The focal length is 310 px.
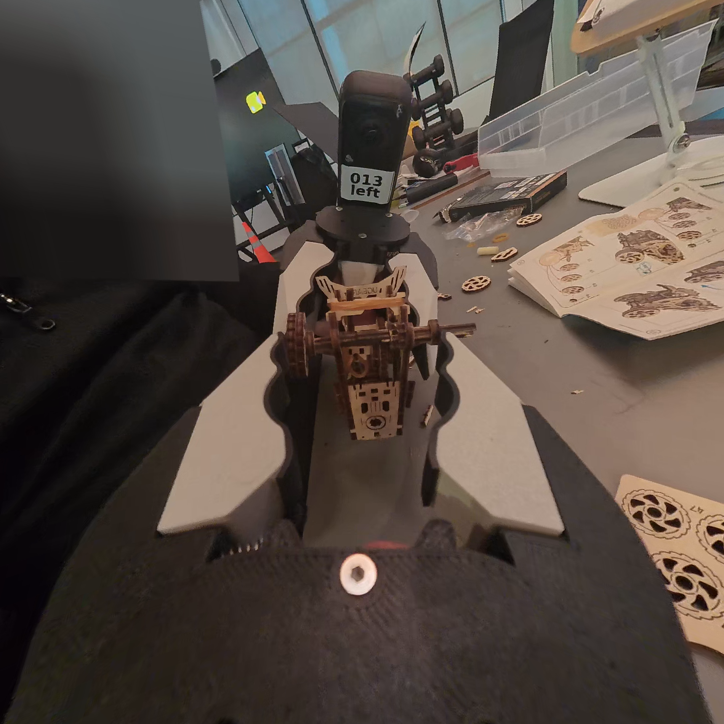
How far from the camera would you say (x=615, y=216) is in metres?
0.292

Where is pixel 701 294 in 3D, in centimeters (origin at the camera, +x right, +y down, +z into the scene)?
(22.1, -4.4, 19.9)

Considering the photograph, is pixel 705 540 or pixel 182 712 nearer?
pixel 182 712

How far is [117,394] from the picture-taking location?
210mm

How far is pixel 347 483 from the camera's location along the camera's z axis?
0.222m

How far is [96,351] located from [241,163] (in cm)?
389.0

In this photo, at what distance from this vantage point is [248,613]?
0.045m

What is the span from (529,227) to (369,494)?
41.6cm

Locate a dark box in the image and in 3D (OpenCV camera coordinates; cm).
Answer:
[507,198], at (22.5, -25.3, 47.4)

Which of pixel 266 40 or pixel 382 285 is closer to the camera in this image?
pixel 382 285

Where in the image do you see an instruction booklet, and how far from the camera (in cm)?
[630,265], 25.7 cm

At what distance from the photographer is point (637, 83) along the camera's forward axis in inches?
19.19

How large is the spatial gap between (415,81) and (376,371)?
1.424 meters

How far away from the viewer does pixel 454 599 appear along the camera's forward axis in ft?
0.153

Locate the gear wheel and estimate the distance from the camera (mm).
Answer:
(295, 345), 140 mm

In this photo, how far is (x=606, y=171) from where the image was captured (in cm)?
46.1

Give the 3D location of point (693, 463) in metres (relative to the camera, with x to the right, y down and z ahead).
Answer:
(0.160, 0.049, 0.147)

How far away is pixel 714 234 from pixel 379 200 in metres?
0.270

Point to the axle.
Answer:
[431, 335]

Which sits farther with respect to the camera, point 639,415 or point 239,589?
point 639,415

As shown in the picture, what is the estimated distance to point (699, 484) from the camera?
0.461ft
